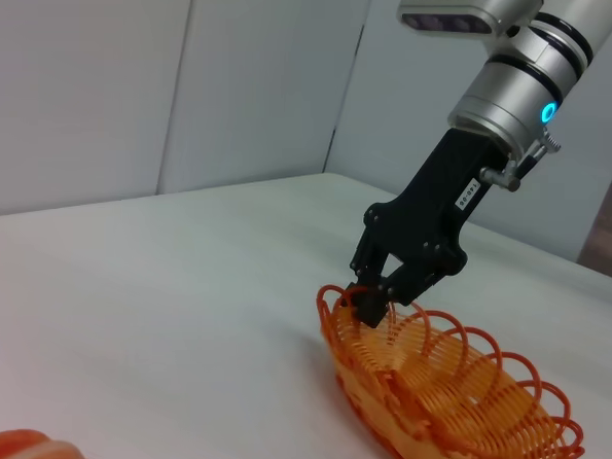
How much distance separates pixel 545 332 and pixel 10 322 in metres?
0.424

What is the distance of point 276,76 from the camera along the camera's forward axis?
76.4 centimetres

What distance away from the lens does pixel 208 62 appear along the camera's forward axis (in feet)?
2.117

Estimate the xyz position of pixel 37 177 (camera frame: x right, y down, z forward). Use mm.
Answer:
(-219, -42, 511)

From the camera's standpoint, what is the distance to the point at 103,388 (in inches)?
12.54

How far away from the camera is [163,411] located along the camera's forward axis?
12.34 inches

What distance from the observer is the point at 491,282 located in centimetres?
64.2

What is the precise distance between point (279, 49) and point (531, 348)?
0.446 meters

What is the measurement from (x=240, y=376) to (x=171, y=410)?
0.181ft

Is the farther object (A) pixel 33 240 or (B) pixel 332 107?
(B) pixel 332 107

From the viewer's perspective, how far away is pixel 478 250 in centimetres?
74.5

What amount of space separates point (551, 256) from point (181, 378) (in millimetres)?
600

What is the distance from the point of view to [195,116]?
2.161 feet

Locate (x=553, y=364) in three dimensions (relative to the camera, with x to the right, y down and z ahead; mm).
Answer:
(191, 104, 490)

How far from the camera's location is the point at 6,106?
1.530 feet

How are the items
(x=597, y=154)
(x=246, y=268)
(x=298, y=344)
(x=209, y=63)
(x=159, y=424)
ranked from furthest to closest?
1. (x=597, y=154)
2. (x=209, y=63)
3. (x=246, y=268)
4. (x=298, y=344)
5. (x=159, y=424)

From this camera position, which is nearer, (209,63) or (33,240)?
(33,240)
